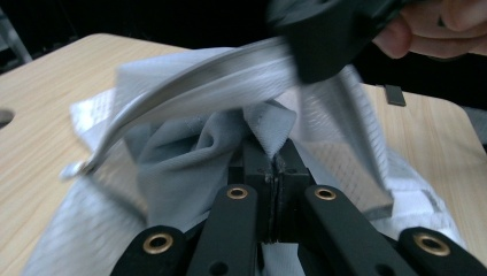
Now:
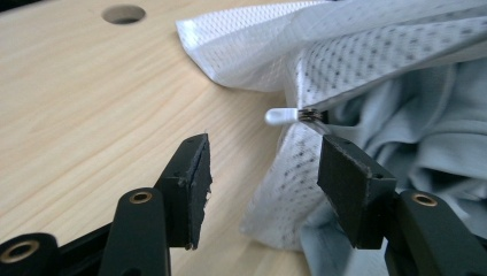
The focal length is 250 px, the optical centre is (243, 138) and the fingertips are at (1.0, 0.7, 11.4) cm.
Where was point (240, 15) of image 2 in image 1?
[127, 90]
